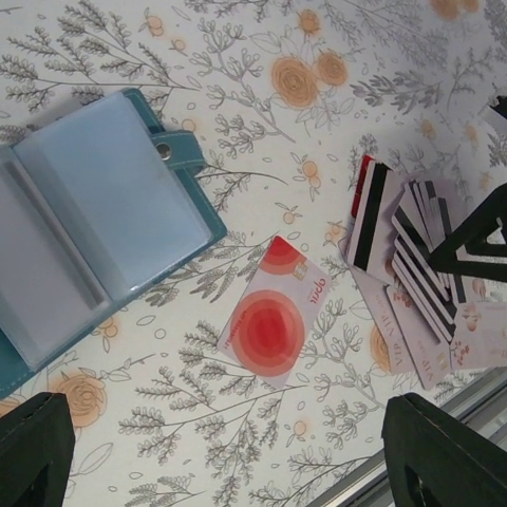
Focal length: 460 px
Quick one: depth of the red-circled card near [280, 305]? around 0.296 m
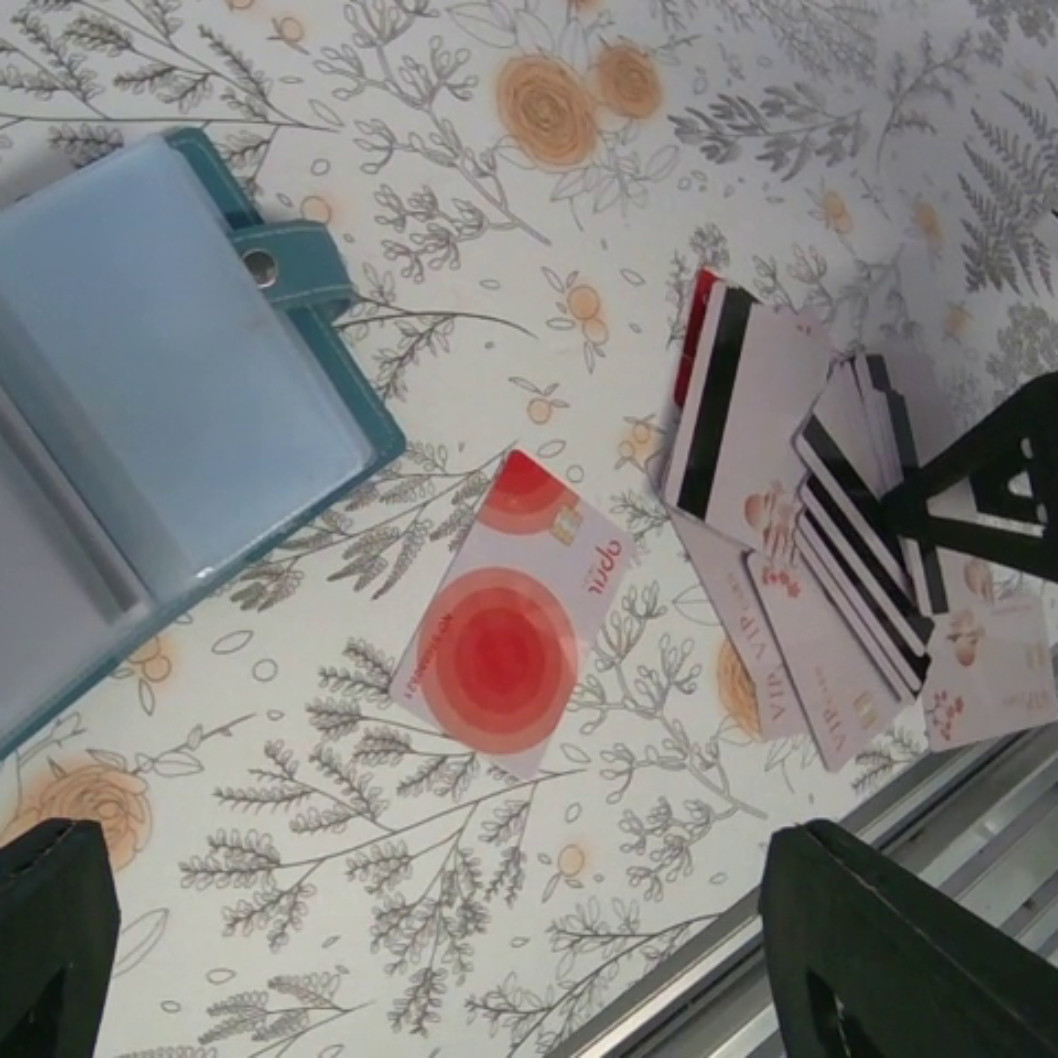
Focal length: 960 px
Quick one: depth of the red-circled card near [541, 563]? around 0.291 m
